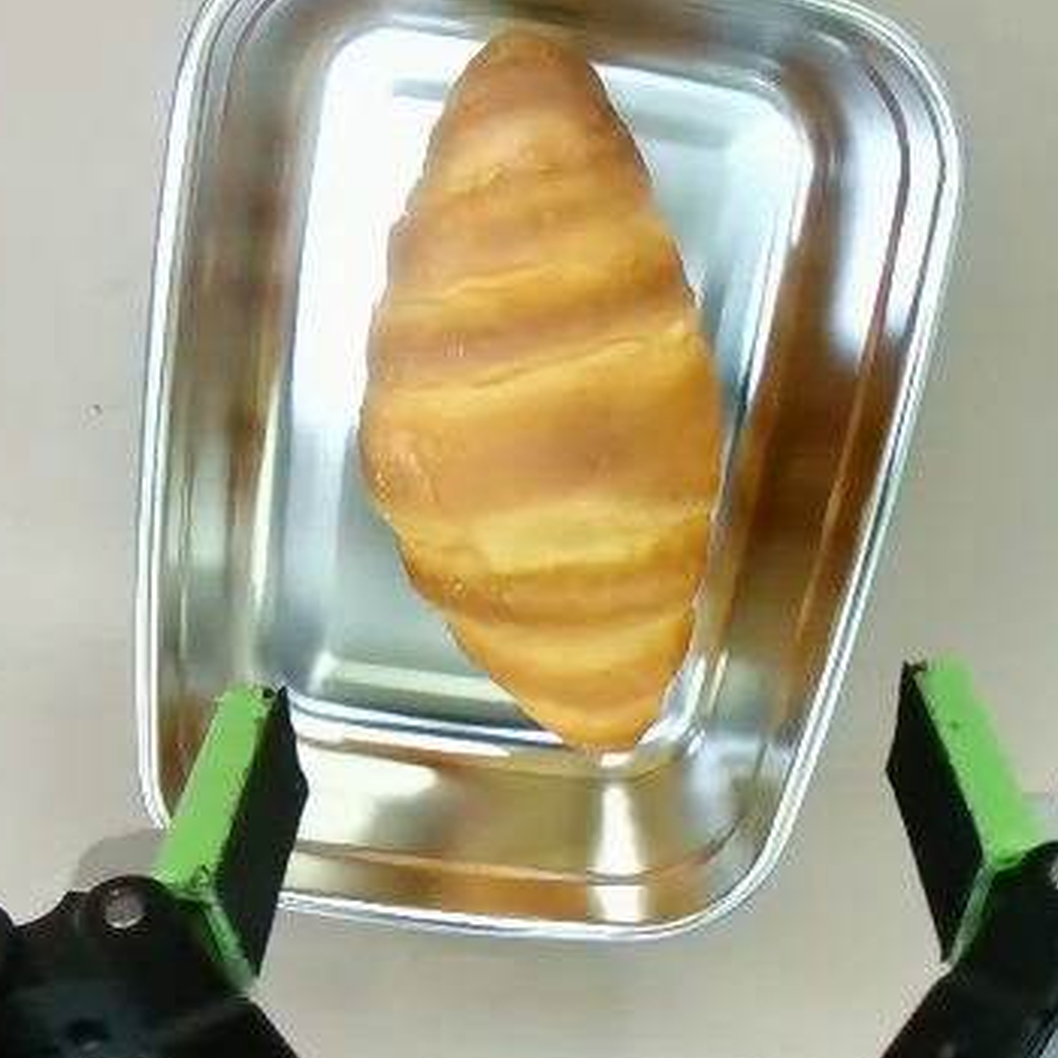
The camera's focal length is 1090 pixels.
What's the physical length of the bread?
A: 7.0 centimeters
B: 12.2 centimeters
B

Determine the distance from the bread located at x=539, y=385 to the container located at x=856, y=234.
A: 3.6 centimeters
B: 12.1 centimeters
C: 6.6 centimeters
C

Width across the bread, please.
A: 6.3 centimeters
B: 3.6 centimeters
A

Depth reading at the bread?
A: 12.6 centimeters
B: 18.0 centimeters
B

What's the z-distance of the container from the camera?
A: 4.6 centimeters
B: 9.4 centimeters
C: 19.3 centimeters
C

